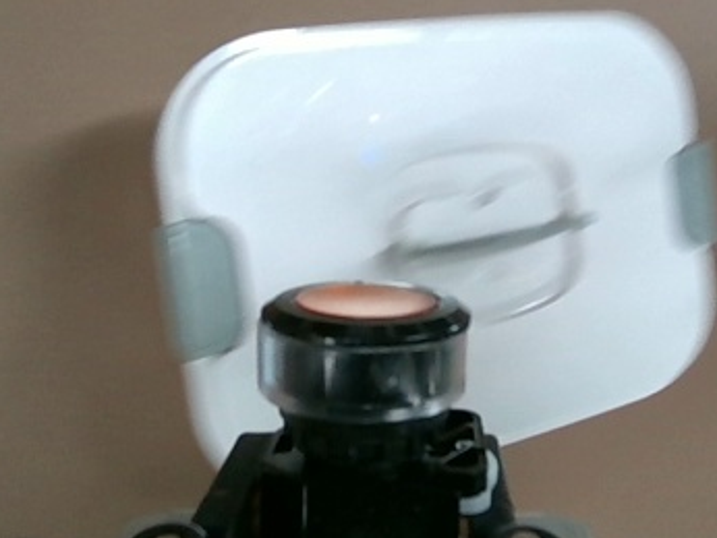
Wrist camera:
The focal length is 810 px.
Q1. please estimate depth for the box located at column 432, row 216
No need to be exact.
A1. I'd say 0.43 m.

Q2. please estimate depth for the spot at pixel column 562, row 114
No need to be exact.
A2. I'd say 0.46 m.

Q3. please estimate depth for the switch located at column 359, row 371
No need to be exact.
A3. I'd say 0.13 m.

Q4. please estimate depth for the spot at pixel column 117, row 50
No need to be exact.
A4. I'd say 0.51 m.

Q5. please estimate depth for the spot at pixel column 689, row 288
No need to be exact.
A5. I'd say 0.50 m.

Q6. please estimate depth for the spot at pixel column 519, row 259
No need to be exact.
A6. I'd say 0.45 m.

